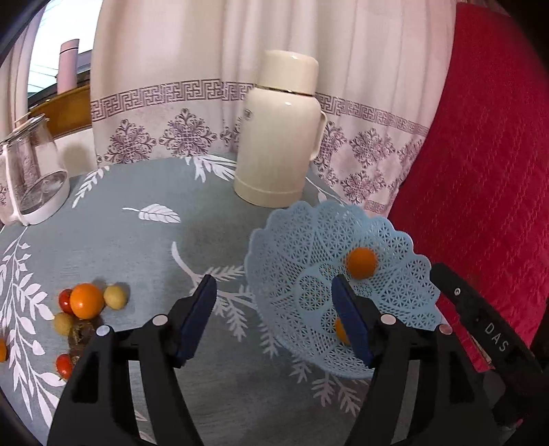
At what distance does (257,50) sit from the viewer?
0.39m

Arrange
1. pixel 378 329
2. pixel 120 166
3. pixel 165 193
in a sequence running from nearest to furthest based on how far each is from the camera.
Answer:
pixel 378 329, pixel 165 193, pixel 120 166

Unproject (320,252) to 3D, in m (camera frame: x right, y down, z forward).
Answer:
(0.061, 0.035, 0.263)

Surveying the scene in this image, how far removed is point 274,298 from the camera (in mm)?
194

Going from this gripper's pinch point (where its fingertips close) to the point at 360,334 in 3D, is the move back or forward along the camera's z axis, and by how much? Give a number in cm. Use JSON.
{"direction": "back", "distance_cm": 5.8}

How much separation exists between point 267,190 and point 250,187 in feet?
0.09

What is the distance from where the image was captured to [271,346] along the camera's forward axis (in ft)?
0.56

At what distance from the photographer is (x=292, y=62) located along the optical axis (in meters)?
0.23

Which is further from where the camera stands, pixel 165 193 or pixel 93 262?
pixel 165 193

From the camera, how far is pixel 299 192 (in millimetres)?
355

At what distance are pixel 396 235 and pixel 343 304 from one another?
198 mm

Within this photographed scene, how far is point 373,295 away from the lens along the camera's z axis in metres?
0.23

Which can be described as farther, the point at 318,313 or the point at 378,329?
the point at 318,313

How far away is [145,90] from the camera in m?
0.35

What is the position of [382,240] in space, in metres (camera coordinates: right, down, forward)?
(0.147, 0.021, 0.255)

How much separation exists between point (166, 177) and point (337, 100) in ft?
1.47

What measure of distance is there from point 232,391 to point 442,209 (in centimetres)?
101.3

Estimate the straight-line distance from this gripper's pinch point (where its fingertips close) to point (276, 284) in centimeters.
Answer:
8.4

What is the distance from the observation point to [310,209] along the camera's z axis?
262mm

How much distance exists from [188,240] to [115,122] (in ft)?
1.22

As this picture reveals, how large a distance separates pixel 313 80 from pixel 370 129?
0.45 metres

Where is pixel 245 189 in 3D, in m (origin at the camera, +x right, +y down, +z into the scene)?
(-0.043, -0.057, 0.336)

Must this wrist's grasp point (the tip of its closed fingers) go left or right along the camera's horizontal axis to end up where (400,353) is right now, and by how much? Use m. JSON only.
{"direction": "right", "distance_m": 0.044}

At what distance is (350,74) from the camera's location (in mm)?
498

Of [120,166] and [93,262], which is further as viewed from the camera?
[120,166]

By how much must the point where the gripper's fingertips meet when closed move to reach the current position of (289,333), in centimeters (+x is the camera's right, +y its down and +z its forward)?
(1.3, 5.1, 2.2)

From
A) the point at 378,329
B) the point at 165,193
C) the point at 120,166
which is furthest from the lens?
the point at 120,166
